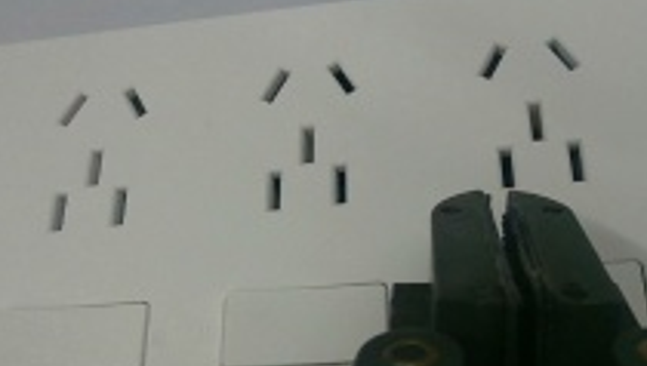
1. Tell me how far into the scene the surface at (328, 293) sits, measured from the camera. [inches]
I'd say 5in.
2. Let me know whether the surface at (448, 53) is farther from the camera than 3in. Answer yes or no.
yes
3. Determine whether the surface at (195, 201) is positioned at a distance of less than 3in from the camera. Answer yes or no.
no
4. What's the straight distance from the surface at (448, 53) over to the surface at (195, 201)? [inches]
Approximately 2in.
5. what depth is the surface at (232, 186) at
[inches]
Somewhere near 5in.
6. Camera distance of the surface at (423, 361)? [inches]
3in or so.
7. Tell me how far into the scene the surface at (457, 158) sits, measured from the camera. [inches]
The surface at (457, 158) sits about 5in away.
